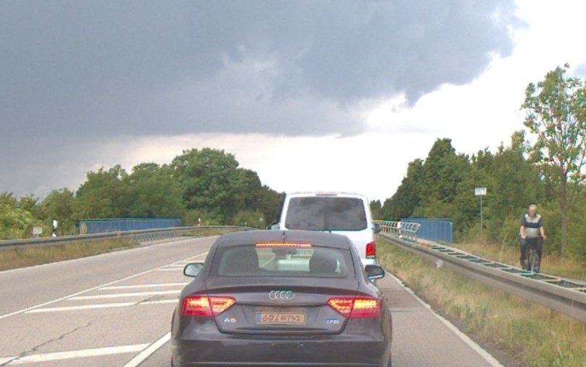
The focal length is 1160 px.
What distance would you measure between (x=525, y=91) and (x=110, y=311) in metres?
23.9

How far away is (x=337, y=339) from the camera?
865 centimetres

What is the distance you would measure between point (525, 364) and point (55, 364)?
16.1ft

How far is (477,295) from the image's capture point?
19614 millimetres

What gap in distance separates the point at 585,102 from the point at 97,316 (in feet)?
76.6

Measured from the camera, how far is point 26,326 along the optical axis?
645 inches

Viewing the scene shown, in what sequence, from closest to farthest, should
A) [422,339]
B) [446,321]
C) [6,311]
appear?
[422,339] → [446,321] → [6,311]

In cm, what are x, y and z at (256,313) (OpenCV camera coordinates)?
(-27, 93, 876)

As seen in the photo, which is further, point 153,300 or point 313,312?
point 153,300

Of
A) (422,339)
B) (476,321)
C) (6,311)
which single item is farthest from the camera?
(6,311)

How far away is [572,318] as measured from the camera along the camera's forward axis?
14.3 m

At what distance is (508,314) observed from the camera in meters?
16.1

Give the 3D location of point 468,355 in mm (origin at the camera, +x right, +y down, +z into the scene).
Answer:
(2004, 1868, 13145)

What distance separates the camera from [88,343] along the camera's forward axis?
1418 cm

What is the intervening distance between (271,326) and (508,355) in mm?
4978

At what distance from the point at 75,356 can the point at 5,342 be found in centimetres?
183

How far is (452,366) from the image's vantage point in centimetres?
1213

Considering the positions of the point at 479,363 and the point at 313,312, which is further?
the point at 479,363

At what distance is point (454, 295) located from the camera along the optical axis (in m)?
20.6

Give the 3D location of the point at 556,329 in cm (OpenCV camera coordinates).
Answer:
(310, 163, 1352)

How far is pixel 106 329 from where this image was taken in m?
16.0

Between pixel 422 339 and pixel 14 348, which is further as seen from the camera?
pixel 422 339

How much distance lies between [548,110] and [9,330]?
24.8 metres
